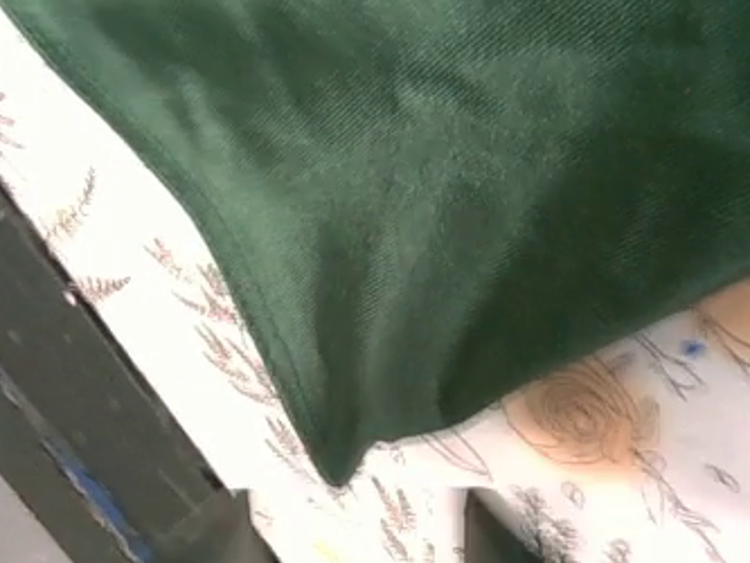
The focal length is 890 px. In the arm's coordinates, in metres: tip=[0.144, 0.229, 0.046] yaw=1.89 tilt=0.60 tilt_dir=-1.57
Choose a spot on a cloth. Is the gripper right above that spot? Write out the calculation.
Cloth: pixel (480, 104)
Where the gripper would land: (453, 398)
Offset right in the picture ≈ 0.003 m
Offset up in the picture ≈ 0.061 m
Picture right, in the arm's axes = (cos(yaw), sin(yaw)) = (cos(1.89), sin(1.89)) = (-0.314, 0.949)
Picture up, in the arm's axes = (-sin(yaw), cos(yaw)) = (-0.949, -0.314)
Move = offset right × picture right + offset up × picture up = 0.003 × (-0.314, 0.949) + 0.061 × (-0.949, -0.314) = (-0.059, -0.016) m
Goal = tip + move = (0.144, 0.229) + (-0.059, -0.016) = (0.085, 0.213) m
Distance to move = √((-0.059)² + (-0.016)²) = 0.061 m
Lined up (within 0.02 m)? 0.061 ≥ 0.02, so no
